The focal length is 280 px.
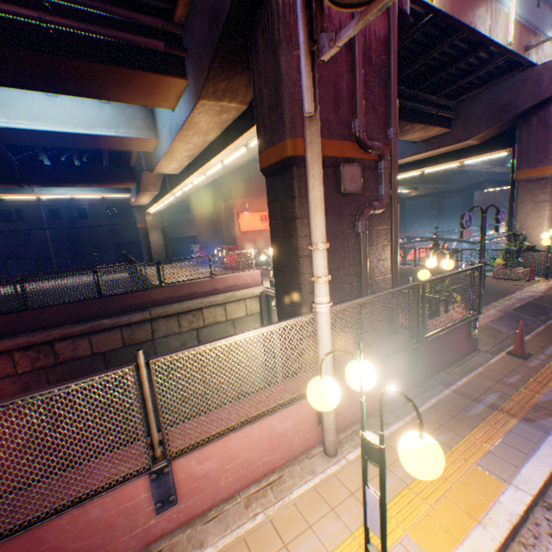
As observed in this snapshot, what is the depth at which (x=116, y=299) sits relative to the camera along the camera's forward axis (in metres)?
12.1

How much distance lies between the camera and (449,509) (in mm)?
3262

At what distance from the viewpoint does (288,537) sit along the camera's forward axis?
123 inches

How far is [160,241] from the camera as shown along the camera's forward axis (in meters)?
32.6

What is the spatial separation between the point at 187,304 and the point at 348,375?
39.2 ft

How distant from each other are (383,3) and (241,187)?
2154cm

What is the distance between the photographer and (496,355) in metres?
6.59

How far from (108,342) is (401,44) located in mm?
16043

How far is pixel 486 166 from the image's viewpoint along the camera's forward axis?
93.2ft

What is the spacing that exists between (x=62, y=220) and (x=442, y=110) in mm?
45267

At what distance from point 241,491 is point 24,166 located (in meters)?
24.5

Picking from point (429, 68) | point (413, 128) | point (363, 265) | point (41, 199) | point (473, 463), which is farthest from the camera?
point (41, 199)

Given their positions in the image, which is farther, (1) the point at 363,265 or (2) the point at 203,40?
(2) the point at 203,40

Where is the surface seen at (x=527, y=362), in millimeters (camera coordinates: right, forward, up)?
(5633, 6184, -1942)

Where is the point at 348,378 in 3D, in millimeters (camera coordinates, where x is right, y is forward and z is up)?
(671, 2541, -941)

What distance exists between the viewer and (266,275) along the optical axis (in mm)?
19469

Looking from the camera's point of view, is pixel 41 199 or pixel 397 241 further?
pixel 41 199

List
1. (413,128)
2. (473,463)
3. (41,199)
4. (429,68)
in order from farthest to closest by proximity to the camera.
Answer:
1. (41,199)
2. (413,128)
3. (429,68)
4. (473,463)

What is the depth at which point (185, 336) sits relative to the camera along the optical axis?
45.0ft

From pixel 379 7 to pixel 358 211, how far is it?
4153 millimetres

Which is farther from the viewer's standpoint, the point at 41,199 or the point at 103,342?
the point at 41,199

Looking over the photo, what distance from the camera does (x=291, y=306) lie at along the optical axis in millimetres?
6367

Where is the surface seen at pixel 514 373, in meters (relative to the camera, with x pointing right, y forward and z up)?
(5.05, 5.84, -2.05)
